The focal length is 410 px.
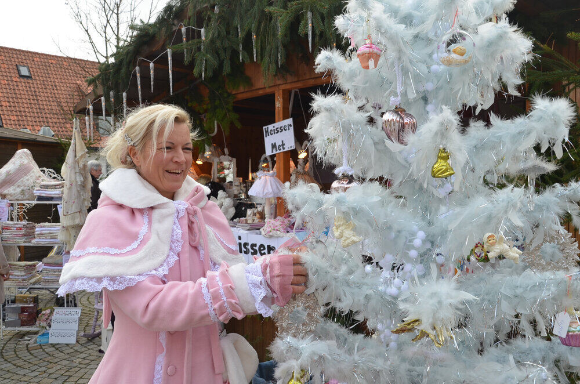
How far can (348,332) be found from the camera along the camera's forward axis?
159 centimetres

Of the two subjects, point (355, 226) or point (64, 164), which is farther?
point (64, 164)

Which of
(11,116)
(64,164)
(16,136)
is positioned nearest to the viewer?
(64,164)

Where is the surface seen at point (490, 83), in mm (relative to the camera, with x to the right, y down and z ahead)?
(661, -356, 1341)

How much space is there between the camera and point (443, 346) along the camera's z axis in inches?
52.1

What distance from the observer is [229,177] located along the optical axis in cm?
858

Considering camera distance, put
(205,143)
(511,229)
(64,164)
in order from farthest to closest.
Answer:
(205,143)
(64,164)
(511,229)

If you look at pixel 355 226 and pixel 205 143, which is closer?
pixel 355 226

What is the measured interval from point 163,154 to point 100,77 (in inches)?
226

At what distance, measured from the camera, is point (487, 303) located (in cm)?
116

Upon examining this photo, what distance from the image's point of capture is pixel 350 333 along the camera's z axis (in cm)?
160

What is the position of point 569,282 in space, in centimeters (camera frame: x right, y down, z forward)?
(74, 24, 108)

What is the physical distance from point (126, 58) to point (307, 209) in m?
5.51

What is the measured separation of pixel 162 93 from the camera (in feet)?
23.6

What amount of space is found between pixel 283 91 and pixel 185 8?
5.27ft

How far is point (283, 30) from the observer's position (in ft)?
13.0

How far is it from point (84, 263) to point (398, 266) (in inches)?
42.4

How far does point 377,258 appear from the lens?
138 cm

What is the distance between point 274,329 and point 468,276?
89.1 inches

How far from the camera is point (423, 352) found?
134cm

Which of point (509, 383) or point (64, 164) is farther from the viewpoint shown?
point (64, 164)

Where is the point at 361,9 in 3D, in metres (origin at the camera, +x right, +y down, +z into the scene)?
(0.22, -0.58, 1.29)

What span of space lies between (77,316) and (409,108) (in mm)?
5029
